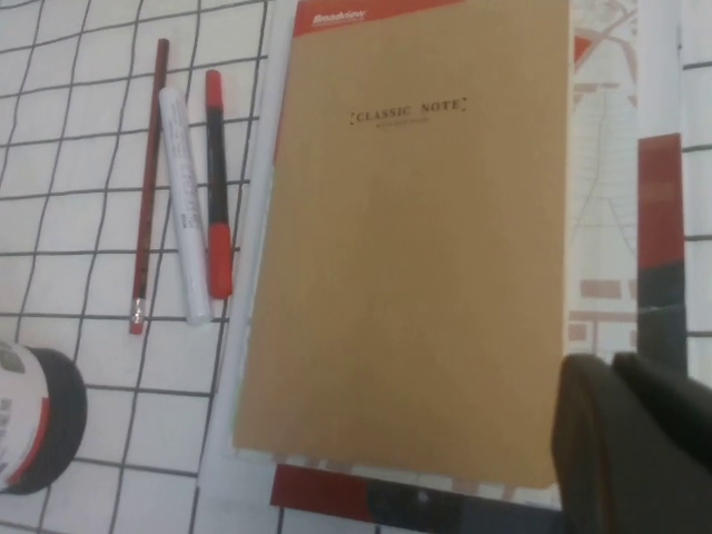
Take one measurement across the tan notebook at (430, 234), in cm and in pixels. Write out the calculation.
True size ≈ 13.9 cm
Edges: (268, 222), (564, 244)
Apparent size = sqrt((564 - 268)^2 + (244 - 222)^2) = 297 px
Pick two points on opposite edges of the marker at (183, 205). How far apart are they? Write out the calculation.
True size ≈ 1.6 cm
Edges: (171, 207), (199, 203)
Apparent size = sqrt((199 - 171)^2 + (207 - 203)^2) = 28 px
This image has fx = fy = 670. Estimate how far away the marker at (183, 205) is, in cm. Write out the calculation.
Depth = focal length * true size / apparent size = 670 * 1.6 / 28 = 38.3 cm
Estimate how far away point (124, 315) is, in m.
0.382
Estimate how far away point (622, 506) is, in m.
0.071
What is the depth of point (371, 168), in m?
0.313
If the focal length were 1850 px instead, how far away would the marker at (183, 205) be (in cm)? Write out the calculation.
Depth = focal length * true size / apparent size = 1850 * 1.6 / 28 = 105.7 cm
